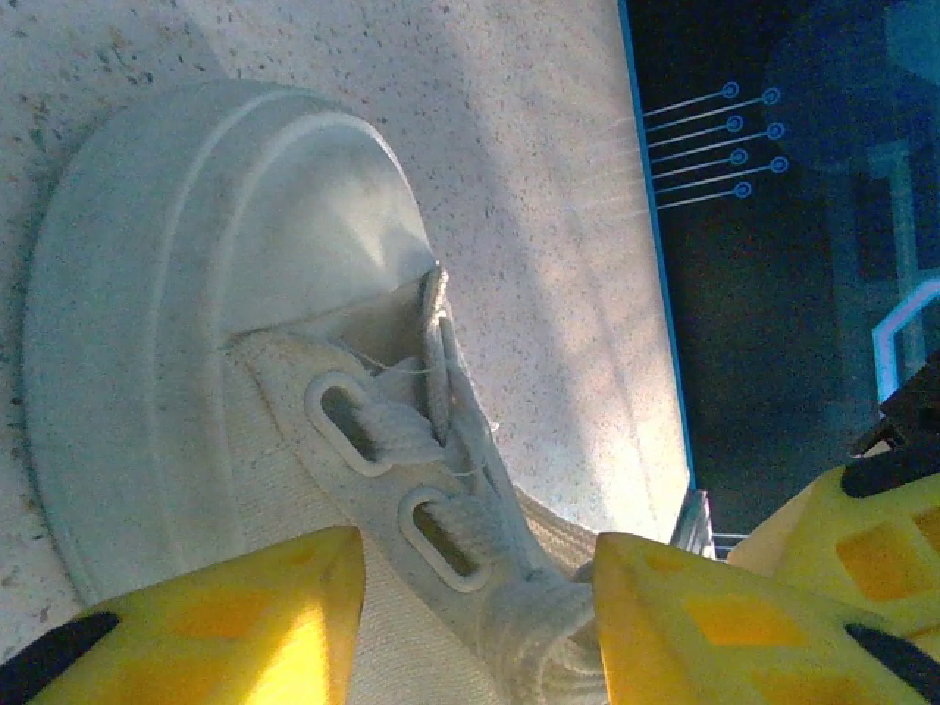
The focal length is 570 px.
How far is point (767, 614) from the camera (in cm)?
6.7
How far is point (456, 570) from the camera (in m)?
0.117
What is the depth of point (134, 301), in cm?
9.8
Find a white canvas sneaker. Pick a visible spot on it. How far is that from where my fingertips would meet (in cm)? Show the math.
Where the fingertips would meet: at (477, 561), depth ≈ 9.3 cm
White canvas sneaker: at (250, 382), depth ≈ 10.3 cm
Ahead = object depth - fingertip depth = 10.3 - 9.3 = 1.0 cm
Right of the fingertips ≈ -4.1 cm
Down from the fingertips ≈ -2.9 cm
Straight-line distance = √(ahead² + right² + down²) = √(1.0² + (-4.1)² + (-2.9)²) = 5.1 cm
